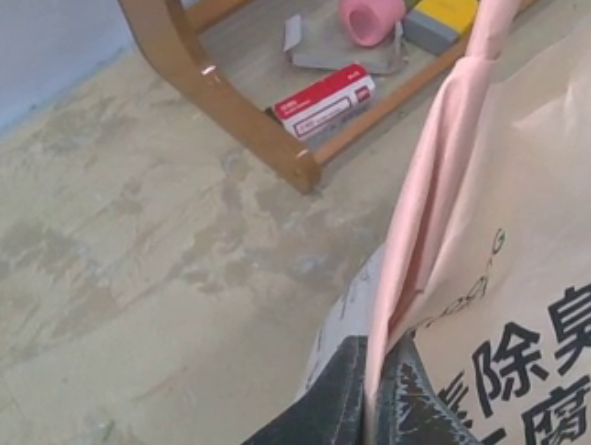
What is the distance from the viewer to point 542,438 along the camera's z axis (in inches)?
7.71

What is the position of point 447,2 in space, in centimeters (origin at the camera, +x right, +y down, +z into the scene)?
(11.3, -16.5, 52.4)

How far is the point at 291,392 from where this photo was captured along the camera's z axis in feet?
1.313

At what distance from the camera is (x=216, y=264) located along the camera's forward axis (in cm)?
45.5

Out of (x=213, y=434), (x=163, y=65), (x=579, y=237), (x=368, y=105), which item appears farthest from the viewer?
(x=163, y=65)

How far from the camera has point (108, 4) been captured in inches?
22.27

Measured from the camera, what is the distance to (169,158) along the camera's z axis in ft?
1.668

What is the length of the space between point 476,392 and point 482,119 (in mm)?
81

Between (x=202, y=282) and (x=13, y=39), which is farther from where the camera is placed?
(x=13, y=39)

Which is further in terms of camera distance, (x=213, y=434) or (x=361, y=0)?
(x=361, y=0)

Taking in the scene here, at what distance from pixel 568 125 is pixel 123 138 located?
0.405 meters

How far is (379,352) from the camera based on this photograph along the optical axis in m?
0.124

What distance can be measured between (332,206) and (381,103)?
0.252ft

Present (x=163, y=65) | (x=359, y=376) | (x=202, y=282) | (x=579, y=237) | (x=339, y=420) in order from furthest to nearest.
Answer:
(x=163, y=65) → (x=202, y=282) → (x=579, y=237) → (x=359, y=376) → (x=339, y=420)

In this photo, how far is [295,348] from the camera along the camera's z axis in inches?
16.34

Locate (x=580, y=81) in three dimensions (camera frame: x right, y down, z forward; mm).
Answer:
(69, -35, 166)

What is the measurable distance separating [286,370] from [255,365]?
0.061ft

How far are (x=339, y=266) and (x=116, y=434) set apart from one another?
0.156 meters

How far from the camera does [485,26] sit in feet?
0.406

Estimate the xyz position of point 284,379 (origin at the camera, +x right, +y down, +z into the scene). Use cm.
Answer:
(-0.6, 8.8, 40.5)

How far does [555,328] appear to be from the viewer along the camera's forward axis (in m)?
0.185

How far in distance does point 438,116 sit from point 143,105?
44.3 centimetres

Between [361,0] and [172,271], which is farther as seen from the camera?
[361,0]
